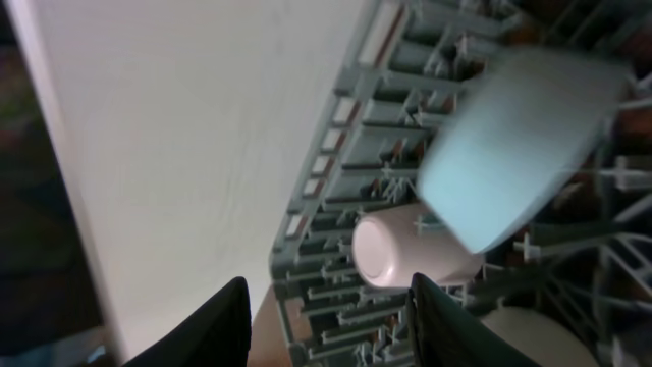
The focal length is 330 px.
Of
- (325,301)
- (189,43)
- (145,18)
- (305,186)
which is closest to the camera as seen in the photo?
(145,18)

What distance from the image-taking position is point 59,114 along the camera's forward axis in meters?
0.36

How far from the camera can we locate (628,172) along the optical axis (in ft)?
0.62

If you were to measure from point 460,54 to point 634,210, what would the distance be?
178 mm

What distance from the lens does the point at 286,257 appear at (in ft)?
1.73

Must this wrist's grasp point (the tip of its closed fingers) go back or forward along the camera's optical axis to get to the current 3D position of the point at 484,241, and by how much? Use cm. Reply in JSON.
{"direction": "forward", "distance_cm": 8.7}

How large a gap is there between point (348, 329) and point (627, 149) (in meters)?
0.36

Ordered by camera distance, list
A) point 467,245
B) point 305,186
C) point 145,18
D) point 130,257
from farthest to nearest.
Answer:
point 130,257 > point 305,186 > point 145,18 > point 467,245

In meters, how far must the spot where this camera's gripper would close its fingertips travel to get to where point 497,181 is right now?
0.12

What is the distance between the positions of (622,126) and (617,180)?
0.03 meters

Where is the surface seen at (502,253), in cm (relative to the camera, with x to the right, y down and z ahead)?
(14.2, 5.6, 26.0)

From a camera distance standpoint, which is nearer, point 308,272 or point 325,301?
point 325,301

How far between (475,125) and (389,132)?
0.637ft

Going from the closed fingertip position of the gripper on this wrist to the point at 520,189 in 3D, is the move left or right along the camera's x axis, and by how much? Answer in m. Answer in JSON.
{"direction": "right", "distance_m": 0.098}

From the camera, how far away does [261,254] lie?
0.71 metres

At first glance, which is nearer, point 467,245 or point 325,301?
point 467,245

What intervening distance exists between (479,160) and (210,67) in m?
0.31

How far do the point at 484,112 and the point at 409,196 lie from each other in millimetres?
197

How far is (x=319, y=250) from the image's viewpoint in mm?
540

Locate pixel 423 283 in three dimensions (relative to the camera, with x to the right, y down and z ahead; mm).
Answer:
(26, 26, 85)

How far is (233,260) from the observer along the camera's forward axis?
0.70m

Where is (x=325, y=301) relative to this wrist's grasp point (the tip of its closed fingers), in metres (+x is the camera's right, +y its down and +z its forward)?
(0.004, 0.140, 0.390)

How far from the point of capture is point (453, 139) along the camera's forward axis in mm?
197

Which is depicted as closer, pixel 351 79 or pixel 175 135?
pixel 351 79

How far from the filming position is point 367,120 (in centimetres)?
35.9

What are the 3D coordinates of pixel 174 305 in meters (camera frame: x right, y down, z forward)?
(-0.346, 0.287, 0.766)

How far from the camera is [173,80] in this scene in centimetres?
37.0
